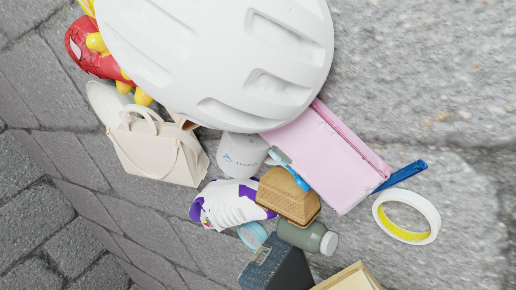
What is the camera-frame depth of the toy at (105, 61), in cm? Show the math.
Edges: (81, 16), (147, 106)
Actual size across the view ≈ 21.5 cm
Apparent size = √((147 − 81)² + (106 − 16)²) = 112 px
Focal length ≈ 370 px
Depth = focal length × actual size / apparent size = 370 × 21.5 / 112 = 71.0 cm
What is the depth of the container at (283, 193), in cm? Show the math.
Edges: (259, 179), (319, 212)
Actual size across the view ≈ 12.1 cm
Apparent size = √((319 − 259)² + (212 − 179)²) = 68 px
Depth = focal length × actual size / apparent size = 370 × 12.1 / 68 = 65.8 cm
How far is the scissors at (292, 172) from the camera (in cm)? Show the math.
Edges: (269, 149), (309, 190)
Actual size across the view ≈ 9.1 cm
Apparent size = √((309 − 269)² + (190 − 149)²) = 57 px
Depth = focal length × actual size / apparent size = 370 × 9.1 / 57 = 59.1 cm
